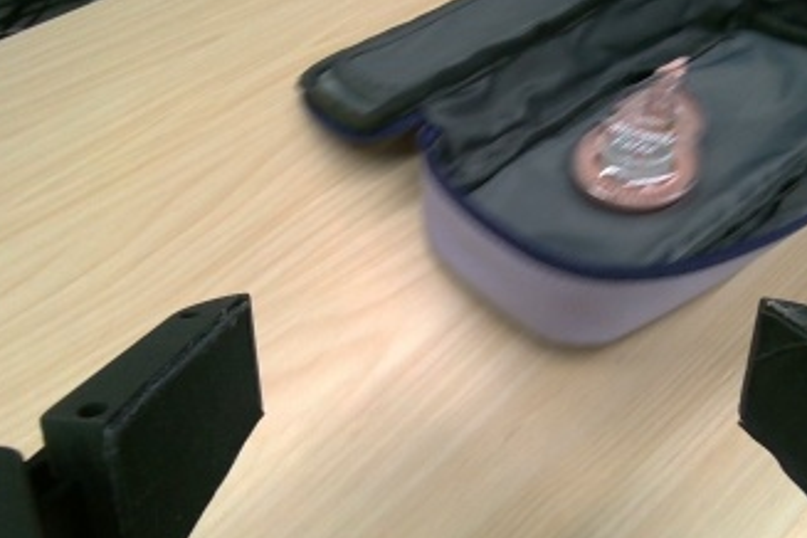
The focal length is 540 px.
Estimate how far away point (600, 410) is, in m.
0.182
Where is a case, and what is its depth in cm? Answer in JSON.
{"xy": [504, 72], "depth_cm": 23.7}
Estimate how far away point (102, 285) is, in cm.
22.9
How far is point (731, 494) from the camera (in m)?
0.164
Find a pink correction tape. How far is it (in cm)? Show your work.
Location: (637, 149)
Endpoints: (617, 105), (690, 188)
Apparent span = sqrt((690 - 617)^2 + (188 - 105)^2) = 111 px
Physical span: about 4.8 cm
Distance = focal length * physical span / apparent span = 540 * 4.8 / 111 = 23.4 cm
